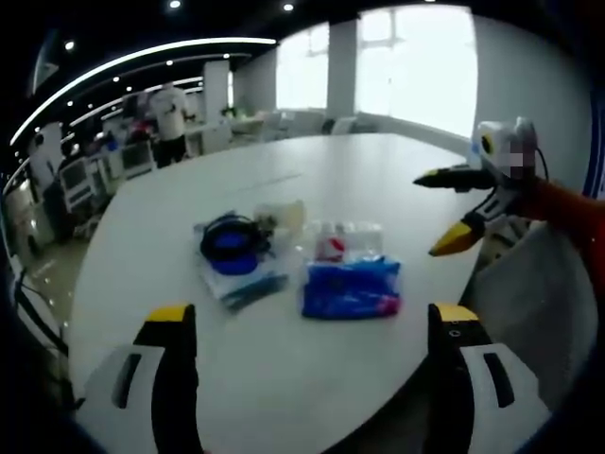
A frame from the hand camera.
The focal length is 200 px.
Seen from the camera, the surface at 310,272 lies at a depth of 241 mm.
The surface at 356,351 has a depth from the camera of 192 mm.
The white bench at pixel 359,179 is at a depth of 639 mm.
Of the pale round lid at pixel 282,216 and the surface at 278,113, the more distant from the viewpoint is the surface at 278,113.
